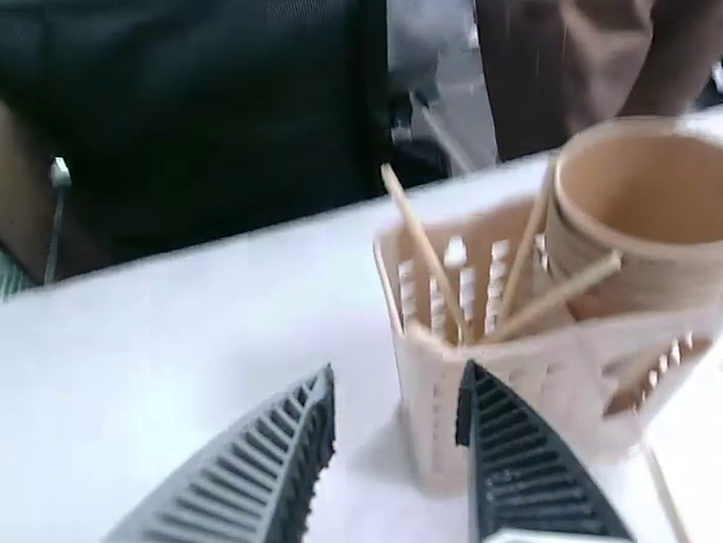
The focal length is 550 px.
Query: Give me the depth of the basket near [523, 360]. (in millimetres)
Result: approximately 226mm
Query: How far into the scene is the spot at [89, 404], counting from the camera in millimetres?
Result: approximately 421mm
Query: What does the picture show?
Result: A robot gripper in front of a pale basket holding sticks and a tan round object on a white table.
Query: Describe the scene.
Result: A light-colored plastic basket with slotted sides stands on a white table, holding thin sticks and a tan round, hollow object. Two dark, ridged gripper fingers reach in from the bottom of the view. Behind the table are a large black item and a blurry background.
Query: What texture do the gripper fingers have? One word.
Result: Ridged
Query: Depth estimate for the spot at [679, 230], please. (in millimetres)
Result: approximately 241mm
